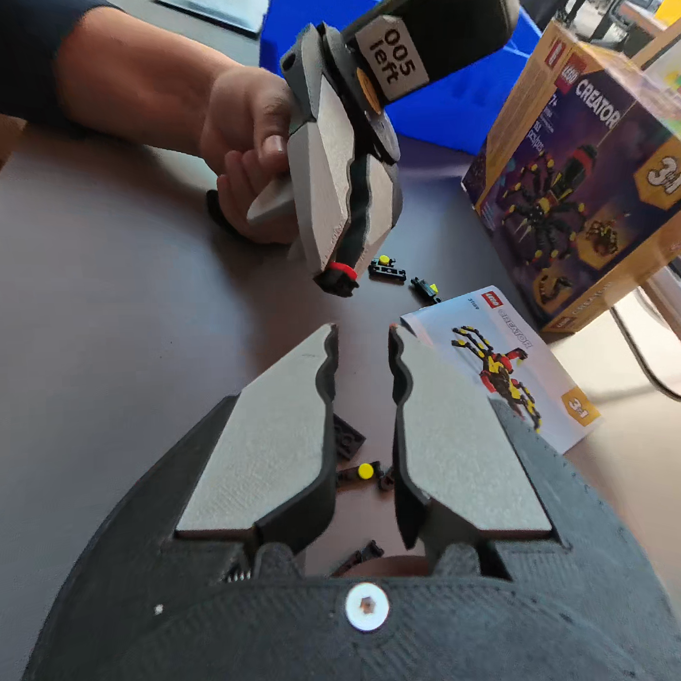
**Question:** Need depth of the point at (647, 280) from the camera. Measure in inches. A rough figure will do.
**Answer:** approximately 10 inches

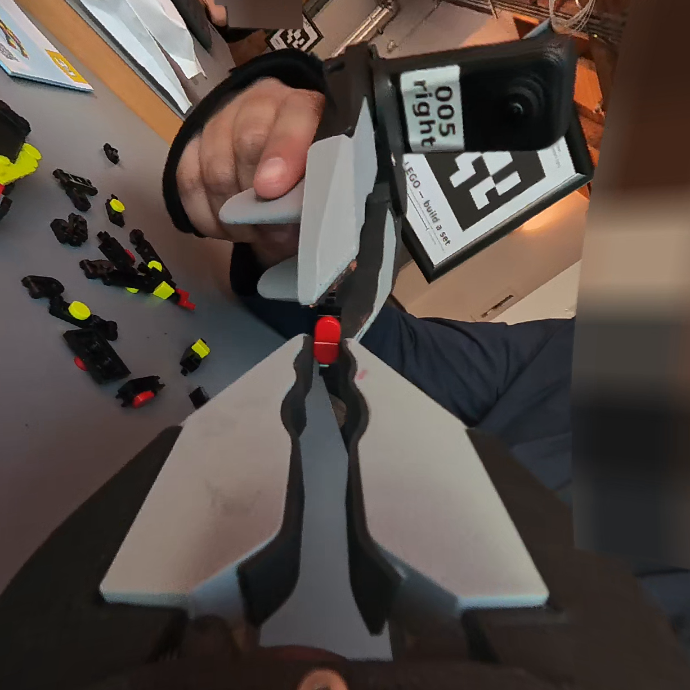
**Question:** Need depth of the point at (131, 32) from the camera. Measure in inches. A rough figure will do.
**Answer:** approximately 16 inches

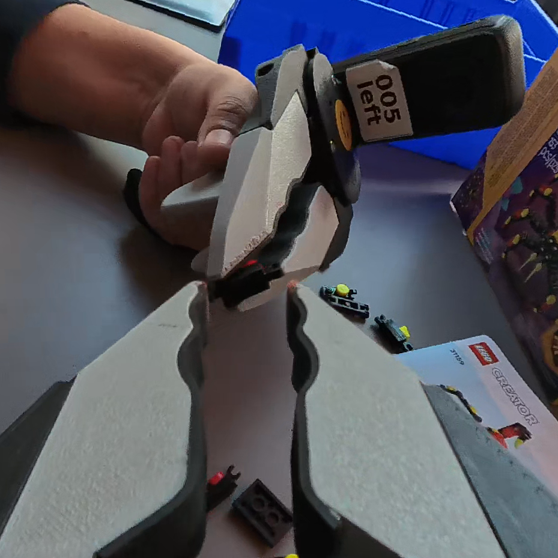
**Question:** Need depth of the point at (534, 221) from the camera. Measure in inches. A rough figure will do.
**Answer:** approximately 13 inches

